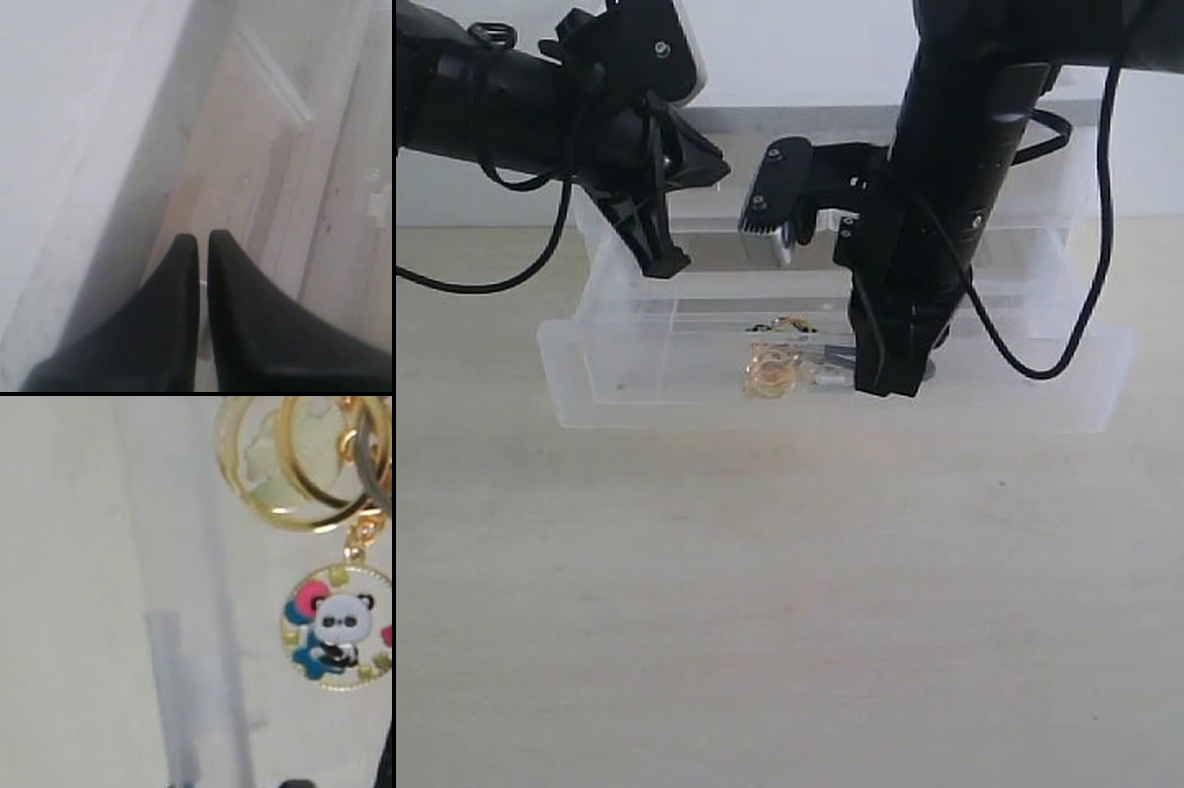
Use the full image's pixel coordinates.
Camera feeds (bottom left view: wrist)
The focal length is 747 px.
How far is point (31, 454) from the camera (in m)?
0.22
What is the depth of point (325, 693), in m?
0.24
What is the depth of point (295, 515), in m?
0.14
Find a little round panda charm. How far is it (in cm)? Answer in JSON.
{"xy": [345, 629], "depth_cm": 14.4}
